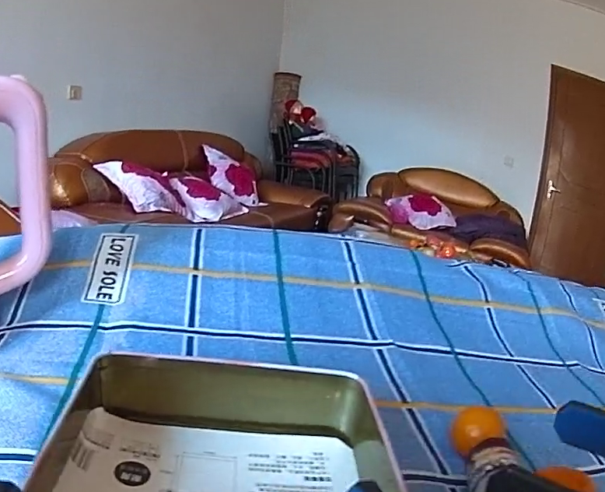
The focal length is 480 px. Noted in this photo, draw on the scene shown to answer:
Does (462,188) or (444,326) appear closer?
(444,326)

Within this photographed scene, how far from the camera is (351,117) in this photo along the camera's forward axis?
444.2 cm

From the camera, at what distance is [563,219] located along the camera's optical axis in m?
3.895

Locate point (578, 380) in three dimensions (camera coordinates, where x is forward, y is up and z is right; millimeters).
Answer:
(421, -113, 295)

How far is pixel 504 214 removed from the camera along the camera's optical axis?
12.167 feet

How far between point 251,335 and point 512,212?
3850 mm

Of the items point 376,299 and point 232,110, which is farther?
point 232,110

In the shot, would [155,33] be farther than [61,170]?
Yes

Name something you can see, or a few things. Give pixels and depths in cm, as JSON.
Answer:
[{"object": "paper-lined tin tray", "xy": [228, 374], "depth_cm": 24.9}]

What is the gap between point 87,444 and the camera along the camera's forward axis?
211 millimetres

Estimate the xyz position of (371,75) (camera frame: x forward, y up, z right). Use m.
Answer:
(4.312, 1.621, 0.712)

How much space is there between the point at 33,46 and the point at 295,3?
2.991m

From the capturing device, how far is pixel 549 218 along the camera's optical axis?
3939mm

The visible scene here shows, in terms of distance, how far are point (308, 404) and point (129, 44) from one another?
10.256ft

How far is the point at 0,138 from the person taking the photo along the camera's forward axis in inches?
82.14

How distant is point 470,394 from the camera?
13.97 inches

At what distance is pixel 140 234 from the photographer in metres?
0.451

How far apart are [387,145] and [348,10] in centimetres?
139.0
